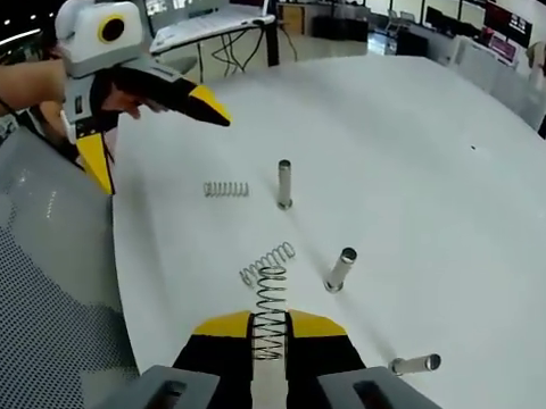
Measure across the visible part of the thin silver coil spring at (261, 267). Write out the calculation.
Physical size ≈ 5.4 cm
Edge pixels: (244, 280), (291, 246)
Size in the image = √((291 - 244)² + (280 - 246)²) = 58 px
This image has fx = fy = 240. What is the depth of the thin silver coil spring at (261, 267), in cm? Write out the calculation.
Depth = focal length × physical size / size in the image = 240 × 5.4 / 58 = 22.3 cm
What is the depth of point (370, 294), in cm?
18.8
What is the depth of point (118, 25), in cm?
13.2
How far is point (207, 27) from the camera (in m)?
0.380
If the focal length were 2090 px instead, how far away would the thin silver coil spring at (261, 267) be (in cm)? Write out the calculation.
Depth = focal length × physical size / size in the image = 2090 × 5.4 / 58 = 194.6 cm
